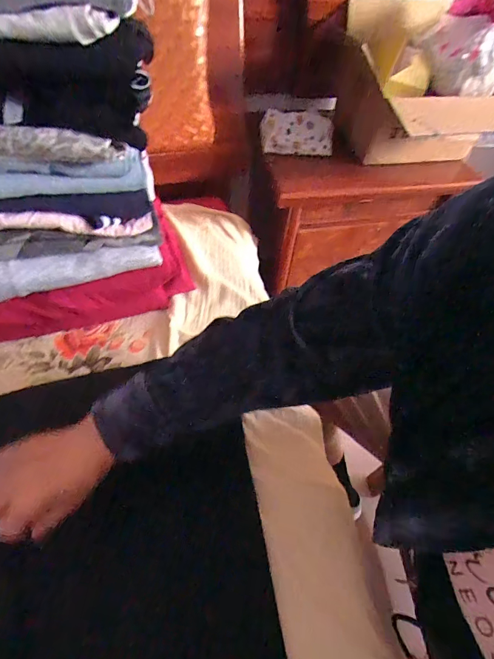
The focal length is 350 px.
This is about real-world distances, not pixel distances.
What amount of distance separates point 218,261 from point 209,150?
20.4cm

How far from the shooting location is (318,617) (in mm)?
345

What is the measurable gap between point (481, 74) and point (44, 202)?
2.350 ft

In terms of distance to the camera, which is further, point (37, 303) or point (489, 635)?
point (37, 303)

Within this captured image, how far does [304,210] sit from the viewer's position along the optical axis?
2.063 feet

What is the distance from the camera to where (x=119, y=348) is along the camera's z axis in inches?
19.81

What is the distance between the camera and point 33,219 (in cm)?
41.4

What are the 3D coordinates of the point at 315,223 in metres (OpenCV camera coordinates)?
(0.129, -0.199, 0.666)

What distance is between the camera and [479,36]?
567 millimetres

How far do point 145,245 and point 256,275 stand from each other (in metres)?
0.21

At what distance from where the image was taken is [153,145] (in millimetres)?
618

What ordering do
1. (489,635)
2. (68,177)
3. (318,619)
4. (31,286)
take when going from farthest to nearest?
(31,286) → (68,177) → (318,619) → (489,635)

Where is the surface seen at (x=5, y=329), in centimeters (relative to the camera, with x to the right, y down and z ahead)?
(-32.5, 0.0, 47.7)

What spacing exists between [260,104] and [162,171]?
24.9 centimetres

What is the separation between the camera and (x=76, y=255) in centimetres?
45.4

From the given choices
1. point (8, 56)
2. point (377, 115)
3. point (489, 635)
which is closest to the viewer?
point (489, 635)

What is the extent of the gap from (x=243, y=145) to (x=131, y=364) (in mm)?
428

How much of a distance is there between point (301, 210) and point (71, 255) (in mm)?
381

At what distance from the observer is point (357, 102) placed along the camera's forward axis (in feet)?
2.37

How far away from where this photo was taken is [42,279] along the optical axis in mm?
442

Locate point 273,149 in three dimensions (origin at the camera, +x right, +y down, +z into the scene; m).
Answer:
(0.047, -0.318, 0.626)

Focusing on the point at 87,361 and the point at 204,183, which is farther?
the point at 204,183

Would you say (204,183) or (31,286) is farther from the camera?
(204,183)
